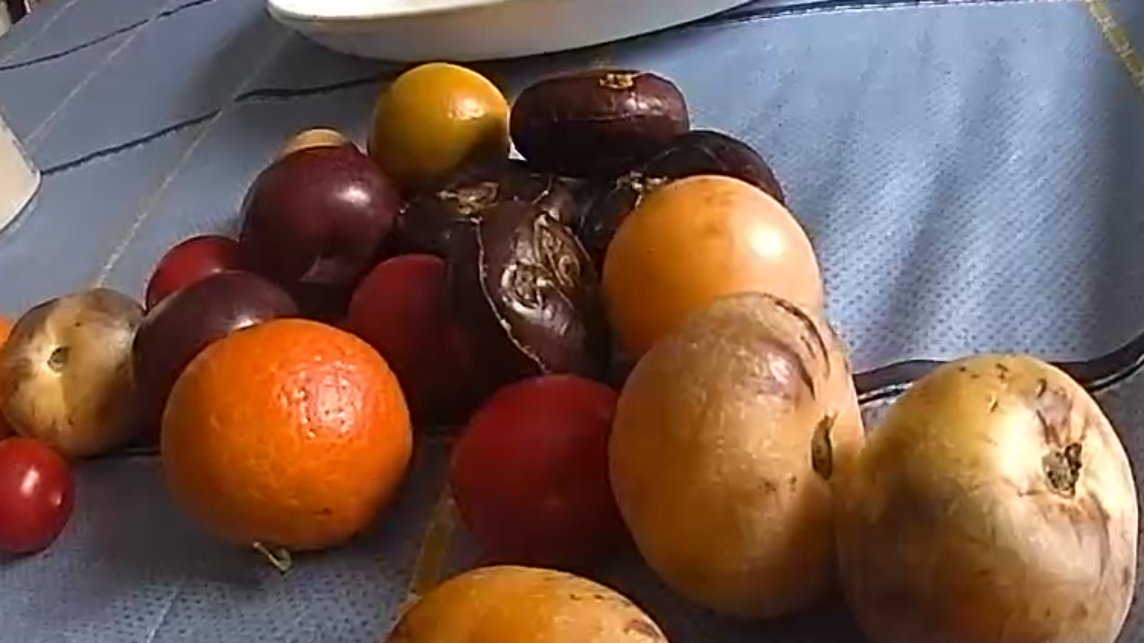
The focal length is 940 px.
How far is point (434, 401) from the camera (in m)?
0.17
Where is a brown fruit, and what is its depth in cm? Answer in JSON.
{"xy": [989, 500], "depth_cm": 9.9}
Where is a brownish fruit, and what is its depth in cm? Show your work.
Position in the image: (734, 424)
Opposite edges: (701, 604), (767, 294)
Size in the image = sqrt((767 - 701)**2 + (604 - 294)**2) = 317 px
Actual size ~ 4.3 cm
Distance = focal length * actual size / size in the image = 940 * 4.3 / 317 = 12.8 cm
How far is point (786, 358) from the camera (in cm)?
11.9
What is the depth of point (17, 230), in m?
0.34
